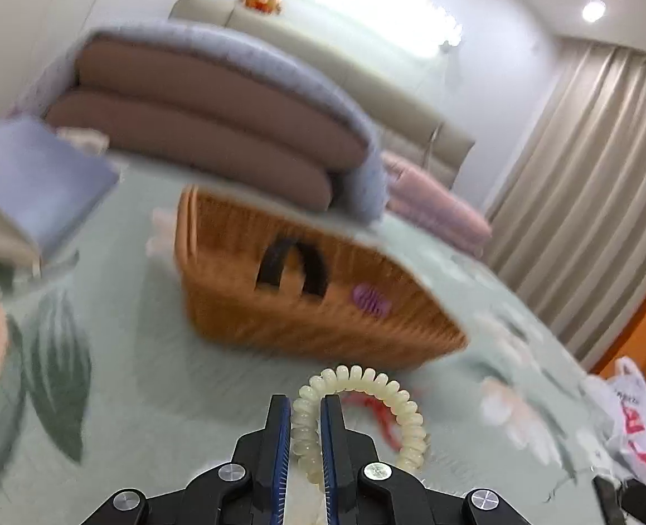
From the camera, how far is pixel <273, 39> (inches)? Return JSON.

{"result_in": 56}

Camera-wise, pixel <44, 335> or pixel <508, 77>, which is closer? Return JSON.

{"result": "pixel <44, 335>"}

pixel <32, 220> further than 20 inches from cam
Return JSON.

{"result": false}

